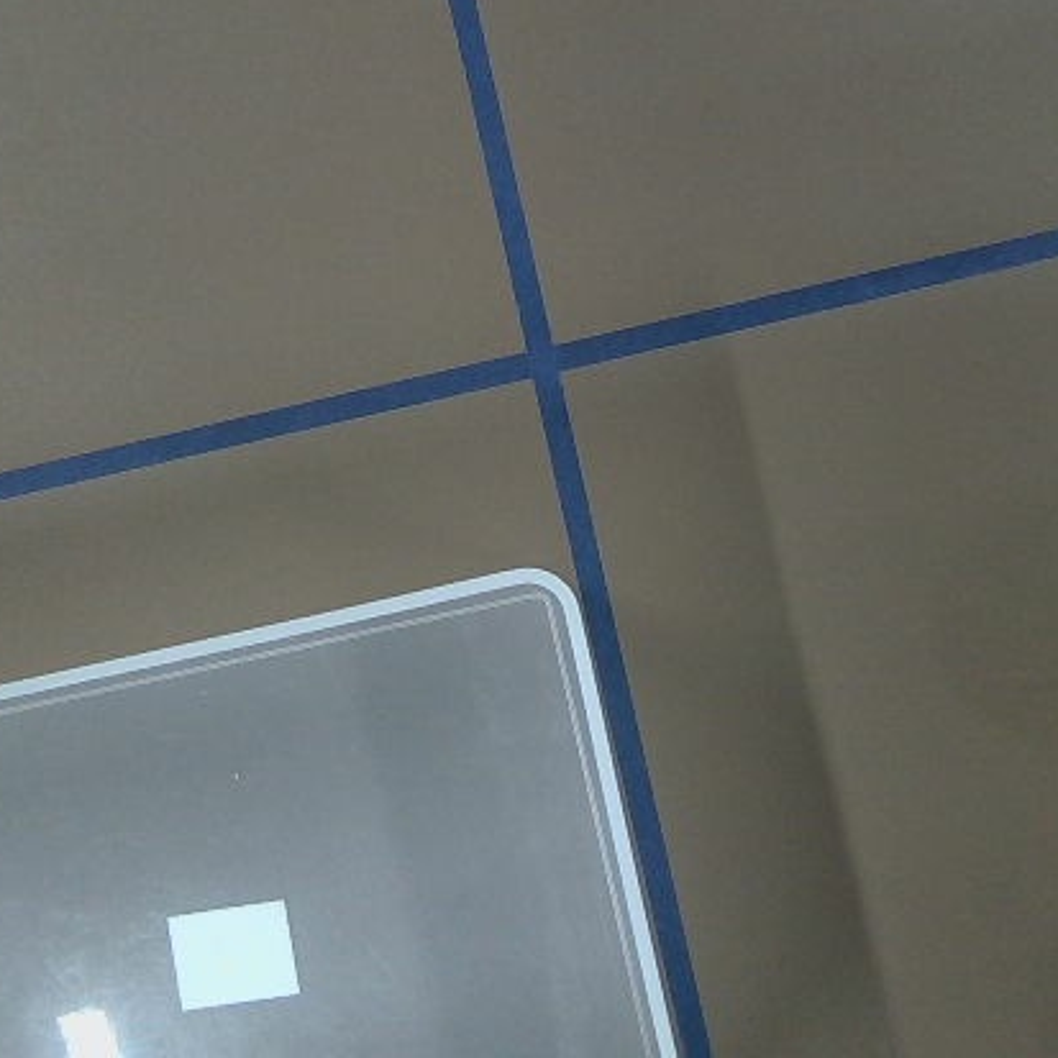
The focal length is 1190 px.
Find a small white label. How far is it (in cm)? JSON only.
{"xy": [231, 954], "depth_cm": 44.4}
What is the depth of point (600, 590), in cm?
43.9
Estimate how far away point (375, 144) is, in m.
0.455
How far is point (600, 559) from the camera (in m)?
0.440
